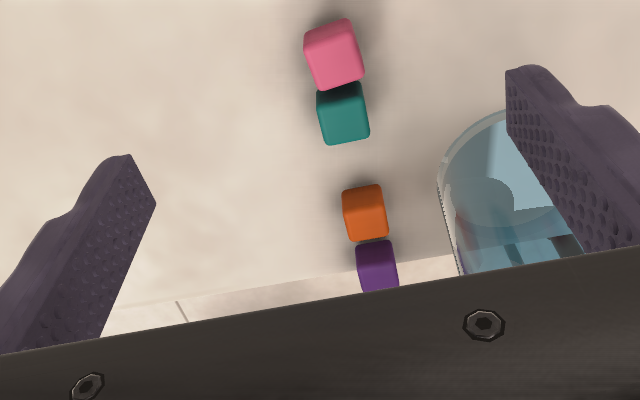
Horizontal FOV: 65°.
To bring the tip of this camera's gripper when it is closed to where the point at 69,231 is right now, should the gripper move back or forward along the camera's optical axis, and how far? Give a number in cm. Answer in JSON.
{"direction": "back", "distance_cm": 3.0}

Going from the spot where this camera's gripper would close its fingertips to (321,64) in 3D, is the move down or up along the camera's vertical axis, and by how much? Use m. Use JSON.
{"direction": "up", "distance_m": 0.039}

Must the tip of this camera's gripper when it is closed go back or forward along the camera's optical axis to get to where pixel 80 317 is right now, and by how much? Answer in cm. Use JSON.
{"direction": "back", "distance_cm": 3.8}

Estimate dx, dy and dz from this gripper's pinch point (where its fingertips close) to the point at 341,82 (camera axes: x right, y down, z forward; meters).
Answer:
(0.010, -0.033, 0.063)

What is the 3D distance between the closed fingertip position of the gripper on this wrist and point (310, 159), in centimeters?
11.1

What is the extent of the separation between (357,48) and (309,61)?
0.021 metres

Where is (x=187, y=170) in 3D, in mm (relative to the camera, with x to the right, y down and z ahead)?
(-70, -16, 266)

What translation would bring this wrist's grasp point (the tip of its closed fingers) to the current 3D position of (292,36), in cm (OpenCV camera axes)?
(-1.1, -5.6, 7.4)

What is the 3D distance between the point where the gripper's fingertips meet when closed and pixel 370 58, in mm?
96

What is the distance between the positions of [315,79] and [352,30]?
2.5 centimetres

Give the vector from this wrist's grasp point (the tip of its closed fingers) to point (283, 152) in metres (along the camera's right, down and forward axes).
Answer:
(-0.018, -0.007, 0.108)

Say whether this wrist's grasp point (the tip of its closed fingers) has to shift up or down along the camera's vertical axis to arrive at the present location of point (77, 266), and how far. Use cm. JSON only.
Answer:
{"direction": "down", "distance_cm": 3.3}

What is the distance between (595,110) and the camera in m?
0.111

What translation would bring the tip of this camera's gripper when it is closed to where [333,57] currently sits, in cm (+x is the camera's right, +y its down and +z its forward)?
(0.7, -4.2, 5.7)

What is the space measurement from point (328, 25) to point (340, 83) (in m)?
0.026

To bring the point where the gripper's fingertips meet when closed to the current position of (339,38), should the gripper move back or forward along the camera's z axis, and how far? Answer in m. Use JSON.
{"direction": "forward", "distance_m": 0.053}

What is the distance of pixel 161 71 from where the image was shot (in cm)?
23.4

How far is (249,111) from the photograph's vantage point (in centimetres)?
24.7

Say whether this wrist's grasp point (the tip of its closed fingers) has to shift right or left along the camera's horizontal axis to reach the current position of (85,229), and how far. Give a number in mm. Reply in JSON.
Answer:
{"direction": "left", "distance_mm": 56}

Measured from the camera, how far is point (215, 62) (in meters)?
0.232
